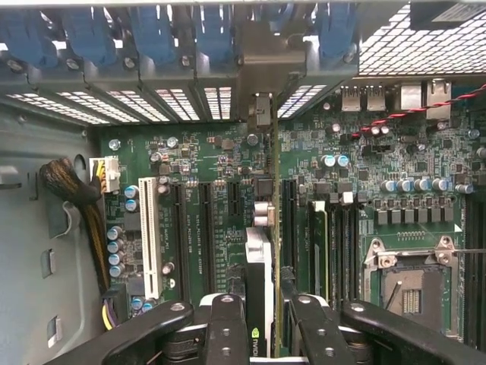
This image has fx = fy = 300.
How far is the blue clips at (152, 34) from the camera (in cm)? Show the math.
Physical span ≈ 1.2 cm
Opposite edges: (135, 39), (170, 30)
Apparent span = sqrt((170 - 135)^2 + (39 - 30)^2) = 36 px
Distance = focal length * physical span / apparent span = 300 * 1.2 / 36 = 10.0 cm
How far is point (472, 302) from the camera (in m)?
0.23
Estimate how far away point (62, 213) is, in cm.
17.6
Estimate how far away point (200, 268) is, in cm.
22.4
